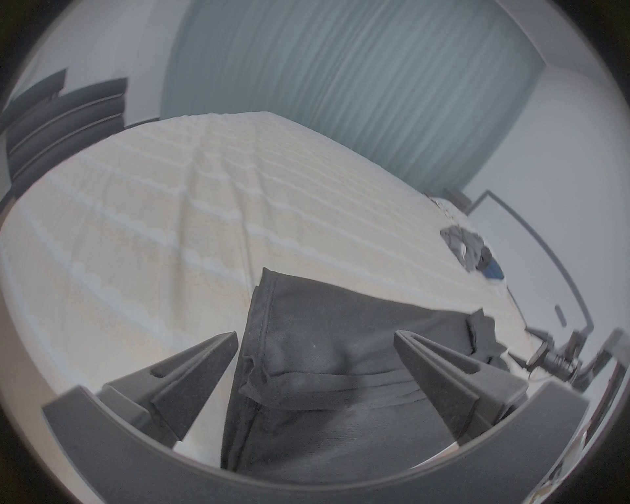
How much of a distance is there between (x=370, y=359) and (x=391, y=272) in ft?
0.56

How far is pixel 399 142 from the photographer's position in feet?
4.13

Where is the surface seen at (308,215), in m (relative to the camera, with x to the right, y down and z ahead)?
(-0.009, -0.062, 0.281)

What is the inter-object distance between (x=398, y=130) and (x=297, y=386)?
1.75m

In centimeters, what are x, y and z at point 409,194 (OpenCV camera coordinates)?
(57.1, -34.6, 90.9)

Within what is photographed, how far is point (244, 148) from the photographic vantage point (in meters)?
0.36

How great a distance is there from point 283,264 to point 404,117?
1667 mm

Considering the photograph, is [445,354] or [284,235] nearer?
[445,354]

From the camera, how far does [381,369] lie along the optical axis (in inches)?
5.51

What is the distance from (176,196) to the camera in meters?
0.18

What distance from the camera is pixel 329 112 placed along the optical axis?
1.16 m

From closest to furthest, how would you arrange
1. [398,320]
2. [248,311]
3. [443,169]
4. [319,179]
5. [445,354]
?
[445,354], [248,311], [398,320], [319,179], [443,169]

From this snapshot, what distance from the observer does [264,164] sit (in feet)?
1.12

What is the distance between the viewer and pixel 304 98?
43.15 inches

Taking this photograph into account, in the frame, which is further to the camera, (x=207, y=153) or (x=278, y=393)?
(x=207, y=153)

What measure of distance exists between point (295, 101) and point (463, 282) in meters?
1.63

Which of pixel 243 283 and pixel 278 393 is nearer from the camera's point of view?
pixel 278 393

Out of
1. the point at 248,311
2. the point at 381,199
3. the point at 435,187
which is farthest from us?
the point at 435,187

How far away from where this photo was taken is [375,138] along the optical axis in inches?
50.10

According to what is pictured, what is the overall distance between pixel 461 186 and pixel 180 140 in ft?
7.49

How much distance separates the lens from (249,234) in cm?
19.8

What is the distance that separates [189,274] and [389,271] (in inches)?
11.20

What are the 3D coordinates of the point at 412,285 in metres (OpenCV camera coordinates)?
(0.180, 0.061, 0.283)
